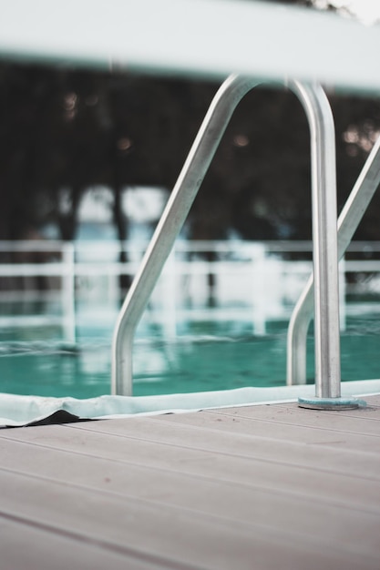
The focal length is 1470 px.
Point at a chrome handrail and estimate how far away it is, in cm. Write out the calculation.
Position in the image: (186, 201)
Opposite edges: (131, 392), (314, 86)
Apparent span = √((314 - 131)² + (392 - 86)²) = 357 px
Real span ≈ 60.0 cm
Distance = focal length · real span / apparent span = 1470 · 60.0 / 357 = 247.1 cm
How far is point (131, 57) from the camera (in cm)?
184.9
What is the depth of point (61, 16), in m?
1.794
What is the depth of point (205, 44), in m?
1.883
